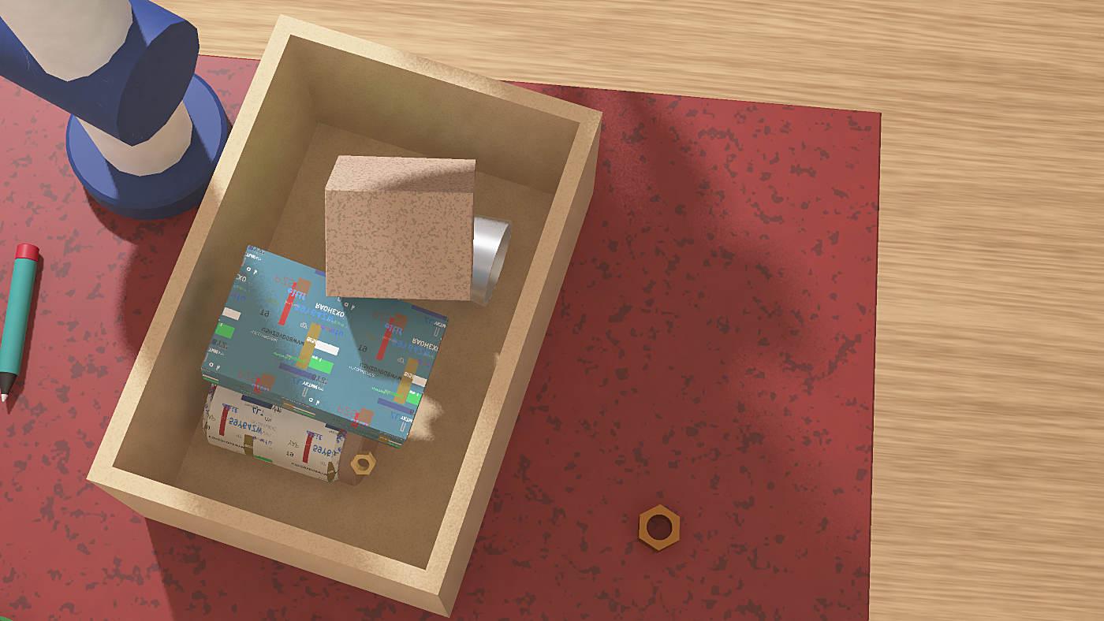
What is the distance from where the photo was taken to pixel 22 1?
3.194ft

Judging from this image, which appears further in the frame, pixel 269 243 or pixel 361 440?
pixel 269 243

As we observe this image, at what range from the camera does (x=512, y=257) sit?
1295 mm

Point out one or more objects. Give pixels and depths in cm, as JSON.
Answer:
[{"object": "box", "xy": [400, 228], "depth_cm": 106.4}]

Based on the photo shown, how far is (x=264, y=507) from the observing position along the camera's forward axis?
4.038 feet

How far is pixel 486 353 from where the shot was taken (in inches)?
50.03

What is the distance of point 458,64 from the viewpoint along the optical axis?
7.719 feet

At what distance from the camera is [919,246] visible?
228.1cm

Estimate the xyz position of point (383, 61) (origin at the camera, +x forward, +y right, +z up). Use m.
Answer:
(1.162, -0.128, 0.190)

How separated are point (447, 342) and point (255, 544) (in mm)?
243

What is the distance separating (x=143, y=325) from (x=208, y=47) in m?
1.171

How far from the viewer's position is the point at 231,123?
132.9cm

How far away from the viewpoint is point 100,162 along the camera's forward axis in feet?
4.196

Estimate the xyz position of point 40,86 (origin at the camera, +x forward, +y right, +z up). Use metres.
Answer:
(1.114, -0.373, 0.164)

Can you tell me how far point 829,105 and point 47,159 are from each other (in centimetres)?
135.4

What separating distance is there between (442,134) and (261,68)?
0.559 feet

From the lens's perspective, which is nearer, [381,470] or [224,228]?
[224,228]

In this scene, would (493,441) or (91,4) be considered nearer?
(91,4)
